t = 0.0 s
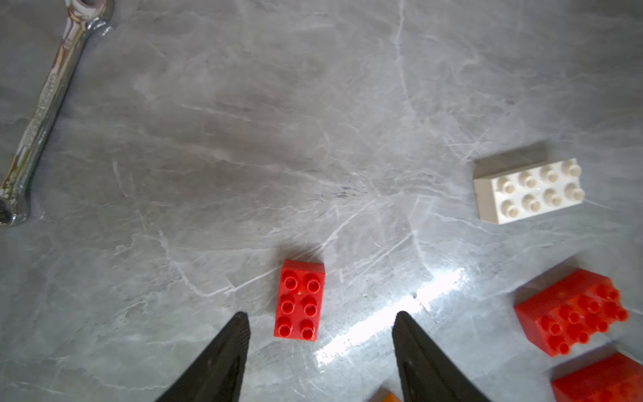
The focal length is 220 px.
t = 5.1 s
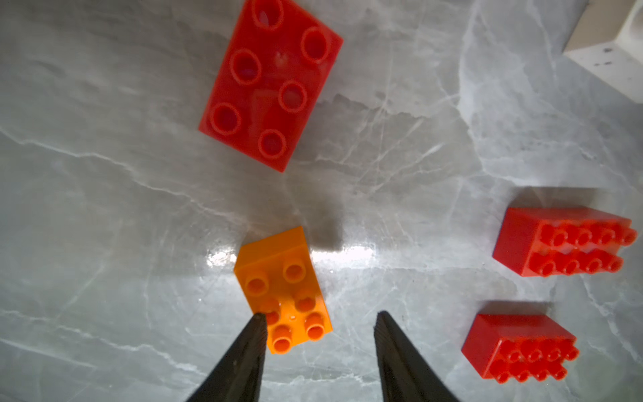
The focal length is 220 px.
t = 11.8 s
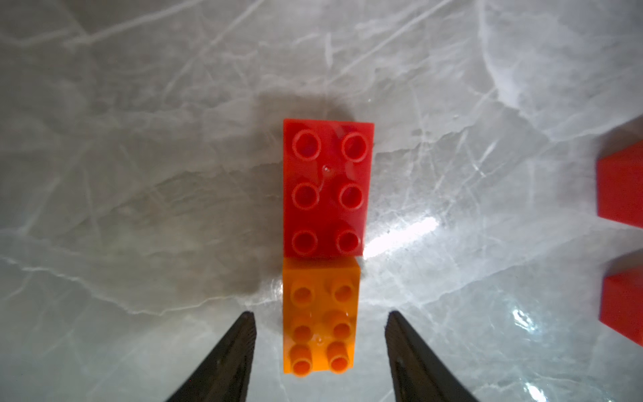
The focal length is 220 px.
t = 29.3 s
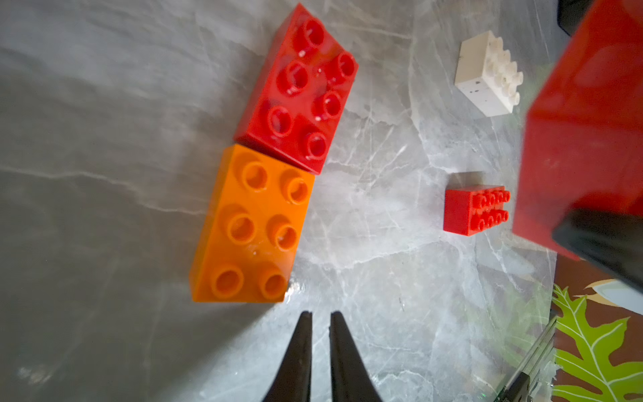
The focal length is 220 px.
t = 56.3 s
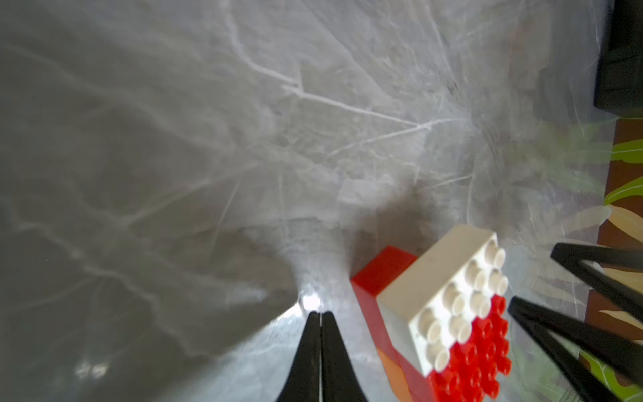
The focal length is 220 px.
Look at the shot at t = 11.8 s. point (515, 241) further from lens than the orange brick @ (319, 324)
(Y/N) Y
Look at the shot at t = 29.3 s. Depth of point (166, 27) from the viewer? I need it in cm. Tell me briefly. The camera sees point (166, 27) at a depth of 7 cm.
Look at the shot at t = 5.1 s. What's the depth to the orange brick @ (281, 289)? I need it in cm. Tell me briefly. The orange brick @ (281, 289) lies at roughly 10 cm from the camera.
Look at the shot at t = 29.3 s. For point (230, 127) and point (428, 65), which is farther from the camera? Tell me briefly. Comparing point (230, 127) with point (428, 65), the object at greater depth is point (428, 65).
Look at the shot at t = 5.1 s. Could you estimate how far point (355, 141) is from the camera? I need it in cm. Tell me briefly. The distance from the camera to point (355, 141) is 11 cm.
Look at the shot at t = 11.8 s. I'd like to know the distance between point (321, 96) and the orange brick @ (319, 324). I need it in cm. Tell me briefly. As the crow flies, point (321, 96) to the orange brick @ (319, 324) is 9 cm.
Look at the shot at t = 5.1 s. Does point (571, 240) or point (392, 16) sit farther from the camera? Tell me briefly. Comparing point (571, 240) with point (392, 16), the object at greater depth is point (571, 240).
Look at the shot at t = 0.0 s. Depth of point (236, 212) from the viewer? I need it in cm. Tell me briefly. Along the camera's viewing axis, point (236, 212) is 18 cm out.
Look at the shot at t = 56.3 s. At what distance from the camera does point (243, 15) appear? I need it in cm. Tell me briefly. Point (243, 15) sits 8 cm from the camera.
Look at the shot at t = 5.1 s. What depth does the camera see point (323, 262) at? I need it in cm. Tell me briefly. Point (323, 262) lies at roughly 12 cm from the camera.
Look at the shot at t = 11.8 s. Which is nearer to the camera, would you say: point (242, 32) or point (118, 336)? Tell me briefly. Of point (242, 32) and point (118, 336), the one in front from the camera's view is point (242, 32).
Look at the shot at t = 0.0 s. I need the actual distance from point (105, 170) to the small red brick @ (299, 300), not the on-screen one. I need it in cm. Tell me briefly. Point (105, 170) and the small red brick @ (299, 300) sit about 17 cm from each other.
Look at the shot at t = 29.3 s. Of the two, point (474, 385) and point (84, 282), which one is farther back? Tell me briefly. Comparing how far point (474, 385) and point (84, 282) are from the camera, the farther is point (474, 385).
